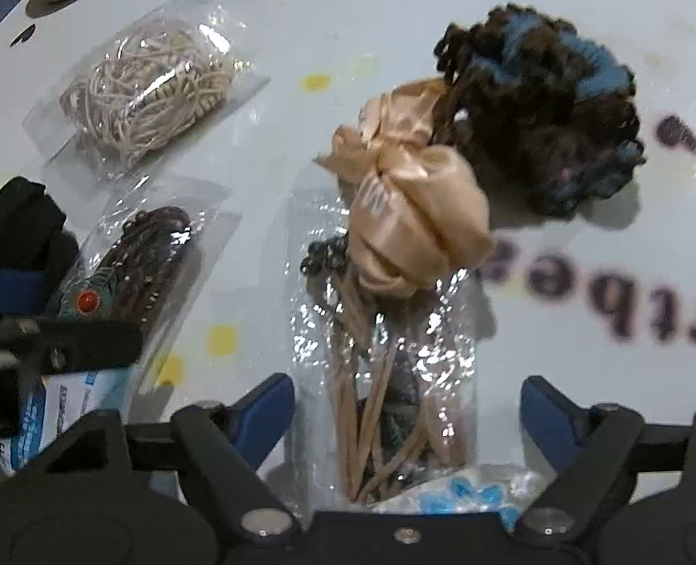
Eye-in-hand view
closest between pixel (174, 8) and pixel (429, 233):
pixel (429, 233)
Distance (pixel (684, 375), pixel (174, 8)):
31.8 cm
pixel (296, 333) distance from pixel (130, 6):
30.5 cm
pixel (130, 6) observed depth:
30.4 cm
farther from camera (pixel (684, 375) vs pixel (207, 274)):
pixel (207, 274)
